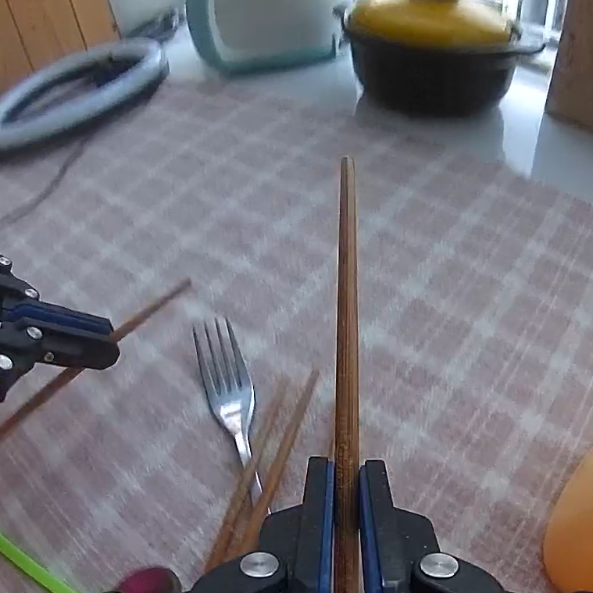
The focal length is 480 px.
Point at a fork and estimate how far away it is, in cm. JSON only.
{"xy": [230, 397], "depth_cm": 23.9}
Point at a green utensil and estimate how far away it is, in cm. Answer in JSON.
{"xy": [26, 559], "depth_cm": 18.7}
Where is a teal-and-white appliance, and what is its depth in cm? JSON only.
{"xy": [266, 3], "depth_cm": 39.0}
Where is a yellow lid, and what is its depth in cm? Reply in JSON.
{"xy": [433, 20], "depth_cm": 31.7}
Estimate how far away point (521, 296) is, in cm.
26.4
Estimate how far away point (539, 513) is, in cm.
19.6
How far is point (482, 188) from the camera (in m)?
0.320
